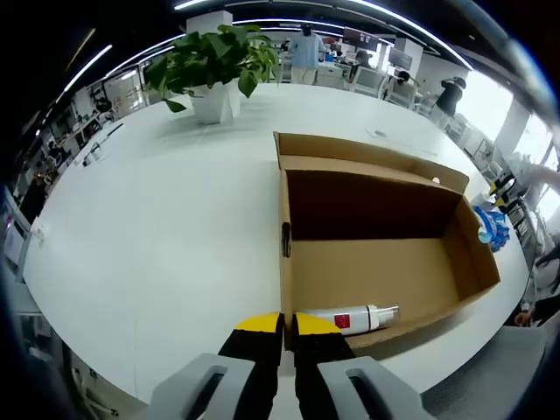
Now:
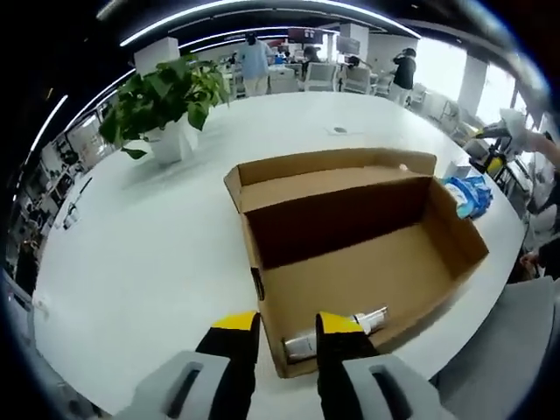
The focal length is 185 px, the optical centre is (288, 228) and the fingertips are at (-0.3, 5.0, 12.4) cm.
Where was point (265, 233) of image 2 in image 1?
[299, 199]
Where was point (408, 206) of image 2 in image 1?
[434, 218]
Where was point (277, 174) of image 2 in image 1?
[317, 153]
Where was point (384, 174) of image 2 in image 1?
[419, 180]
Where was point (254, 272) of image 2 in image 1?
[284, 227]
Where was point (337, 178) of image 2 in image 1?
[374, 169]
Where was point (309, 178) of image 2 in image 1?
[348, 164]
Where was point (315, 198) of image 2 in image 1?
[354, 177]
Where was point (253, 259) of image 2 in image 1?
[286, 215]
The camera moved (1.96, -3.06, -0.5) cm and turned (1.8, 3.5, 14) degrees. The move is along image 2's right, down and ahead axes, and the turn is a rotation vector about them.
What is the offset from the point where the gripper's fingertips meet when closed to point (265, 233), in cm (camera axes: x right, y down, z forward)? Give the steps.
Match in image 1: (299, 199)
Lens distortion: small
With the camera's turn undone = (299, 199) rotated by (-1.8, -3.5, -14) degrees = (281, 204)
Disparity in y = 204 - 233 = -29 px
Pixels from centre = 204 - 228 = -24 px
Depth = (focal length * move down - pixels from centre * move ahead) / disparity = (185 * (-3.06) - (-24) * (-0.5)) / (-29) = (-566.1 - 12) / (-29) = -578.1 / (-29) = 19.9 cm
Right of the camera = (x - centre x) * depth / focal length = (265 - 288) * 19.9 / 185 = -2.5 cm
Down from the camera = (y - centre y) * depth / focal length = (233 - 228) * 19.9 / 185 = 0.5 cm
Offset = (right, down, depth) - fingertips = (-2.5, 0.5, 19.9) - (-0.3, 5.0, 12.4) = (-2.2, -4.5, 7.5) cm
Between the fingers? no
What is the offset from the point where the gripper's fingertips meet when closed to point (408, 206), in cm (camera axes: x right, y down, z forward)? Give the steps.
Match in image 1: (434, 218)
Lens distortion: too large to triangulate
Depth by eye ≈ 25.4 cm
Right of the camera ≈ 19.4 cm
Down from the camera ≈ -3.5 cm
Offset = (right, down, depth) - fingertips = (19.4, -3.5, 25.4) - (-0.3, 5.0, 12.4) = (19.7, -8.5, 13.0) cm
Between the fingers? no
